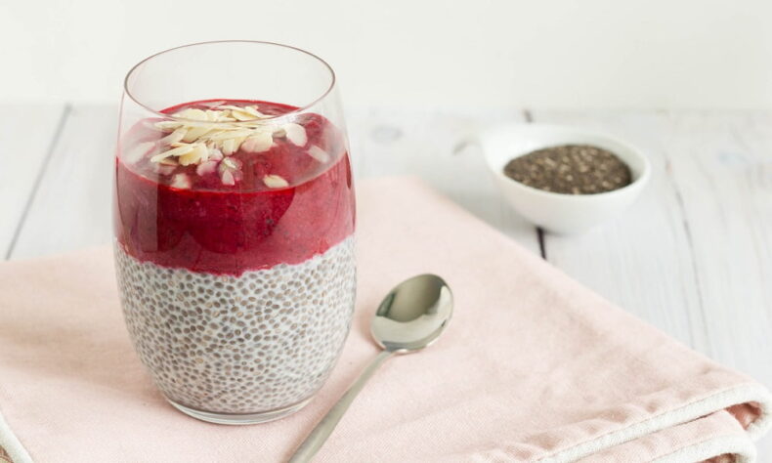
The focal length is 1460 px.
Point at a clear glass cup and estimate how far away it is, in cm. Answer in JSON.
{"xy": [234, 226], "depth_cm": 44.7}
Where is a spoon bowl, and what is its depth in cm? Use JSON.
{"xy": [412, 314], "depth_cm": 55.8}
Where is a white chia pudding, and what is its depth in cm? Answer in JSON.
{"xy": [240, 329], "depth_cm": 46.6}
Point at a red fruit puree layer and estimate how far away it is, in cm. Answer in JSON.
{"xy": [237, 206], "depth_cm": 44.3}
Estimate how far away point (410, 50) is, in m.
0.820
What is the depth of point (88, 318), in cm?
55.0
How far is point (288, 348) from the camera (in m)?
0.477
